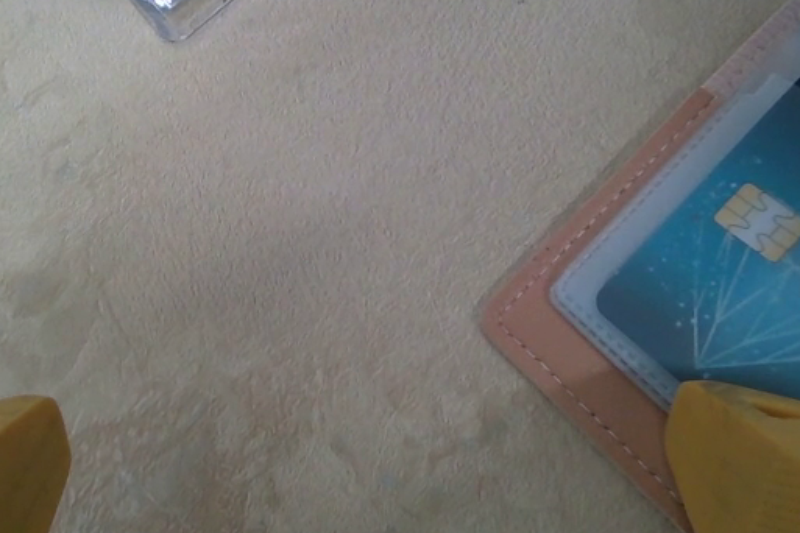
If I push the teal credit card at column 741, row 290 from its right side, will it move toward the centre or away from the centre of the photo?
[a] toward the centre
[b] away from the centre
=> a
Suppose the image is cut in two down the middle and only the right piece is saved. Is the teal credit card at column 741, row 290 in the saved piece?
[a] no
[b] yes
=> b
